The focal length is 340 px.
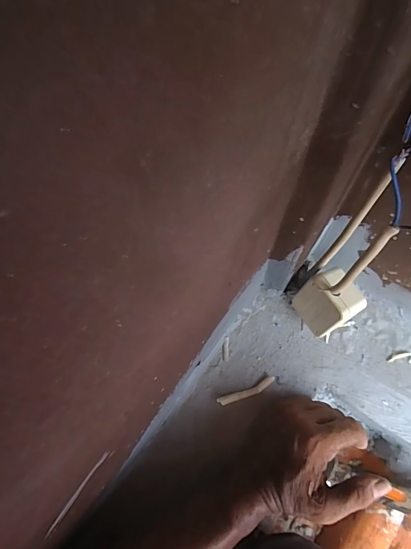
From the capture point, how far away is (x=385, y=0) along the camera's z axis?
151 millimetres

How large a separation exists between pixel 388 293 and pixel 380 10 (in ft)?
1.054

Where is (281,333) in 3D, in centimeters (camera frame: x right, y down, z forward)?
(9.8, 7.6, 43.8)

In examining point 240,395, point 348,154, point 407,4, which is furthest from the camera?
point 240,395

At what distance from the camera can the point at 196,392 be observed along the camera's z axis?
42.7 centimetres

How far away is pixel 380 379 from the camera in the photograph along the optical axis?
417mm

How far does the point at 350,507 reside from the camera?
1.025ft

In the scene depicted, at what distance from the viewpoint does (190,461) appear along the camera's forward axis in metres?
0.390

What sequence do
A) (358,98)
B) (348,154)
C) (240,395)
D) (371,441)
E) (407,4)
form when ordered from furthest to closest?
(371,441), (240,395), (348,154), (358,98), (407,4)

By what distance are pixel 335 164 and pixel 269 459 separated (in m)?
0.298

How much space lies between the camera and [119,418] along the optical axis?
0.743 feet

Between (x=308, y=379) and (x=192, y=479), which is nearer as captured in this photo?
(x=192, y=479)

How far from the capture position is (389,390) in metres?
0.413

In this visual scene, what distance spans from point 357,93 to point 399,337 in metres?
0.333

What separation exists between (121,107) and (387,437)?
0.583 m

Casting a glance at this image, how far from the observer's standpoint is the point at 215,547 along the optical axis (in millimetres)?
306

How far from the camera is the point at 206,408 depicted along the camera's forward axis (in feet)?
1.375

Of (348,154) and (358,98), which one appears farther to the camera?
(348,154)

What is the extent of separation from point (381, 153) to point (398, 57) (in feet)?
0.369

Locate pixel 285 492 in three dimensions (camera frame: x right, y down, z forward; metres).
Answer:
(0.078, 0.215, 0.335)

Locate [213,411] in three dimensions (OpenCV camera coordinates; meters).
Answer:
(0.009, 0.169, 0.418)

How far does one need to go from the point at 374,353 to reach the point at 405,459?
0.141 metres
